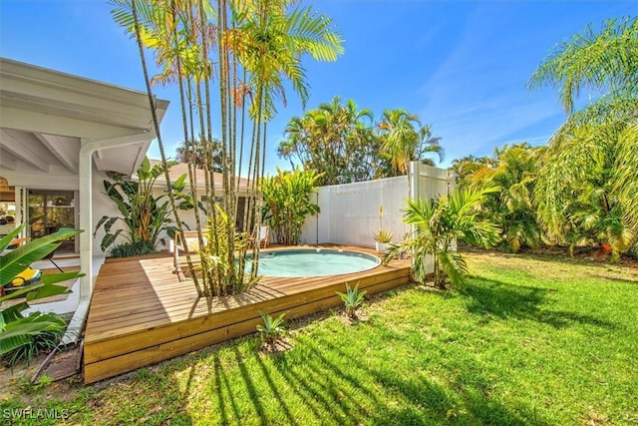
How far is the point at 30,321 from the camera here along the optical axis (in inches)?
104

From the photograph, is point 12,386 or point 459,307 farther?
point 459,307

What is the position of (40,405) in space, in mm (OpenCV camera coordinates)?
(-2587, 1786, 2527)

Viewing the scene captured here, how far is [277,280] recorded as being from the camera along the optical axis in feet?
18.0

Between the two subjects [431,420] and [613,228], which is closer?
[431,420]

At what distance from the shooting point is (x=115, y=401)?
2604 mm

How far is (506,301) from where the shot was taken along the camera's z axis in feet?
17.5

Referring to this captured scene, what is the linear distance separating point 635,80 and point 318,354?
6.49m

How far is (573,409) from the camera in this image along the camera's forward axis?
2.52m

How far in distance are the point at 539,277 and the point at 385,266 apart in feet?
14.2

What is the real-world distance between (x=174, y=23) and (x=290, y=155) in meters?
18.1

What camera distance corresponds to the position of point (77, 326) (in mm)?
3928

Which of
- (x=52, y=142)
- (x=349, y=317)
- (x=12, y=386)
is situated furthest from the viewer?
(x=52, y=142)

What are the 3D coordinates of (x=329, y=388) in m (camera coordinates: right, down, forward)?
(0.11, 1.80, 2.79)

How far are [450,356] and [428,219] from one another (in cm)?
312

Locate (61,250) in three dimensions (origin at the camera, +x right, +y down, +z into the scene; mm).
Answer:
(-9578, 1408, 10117)

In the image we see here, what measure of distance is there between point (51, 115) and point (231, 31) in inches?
116

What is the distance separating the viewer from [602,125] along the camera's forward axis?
4.83 meters

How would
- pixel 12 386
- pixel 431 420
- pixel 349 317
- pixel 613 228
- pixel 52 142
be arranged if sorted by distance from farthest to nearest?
pixel 613 228 > pixel 52 142 > pixel 349 317 > pixel 12 386 > pixel 431 420

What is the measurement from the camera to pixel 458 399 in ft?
8.69

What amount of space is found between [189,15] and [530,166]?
42.7 feet

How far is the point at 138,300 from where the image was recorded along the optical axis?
168 inches

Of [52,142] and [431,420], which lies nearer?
[431,420]
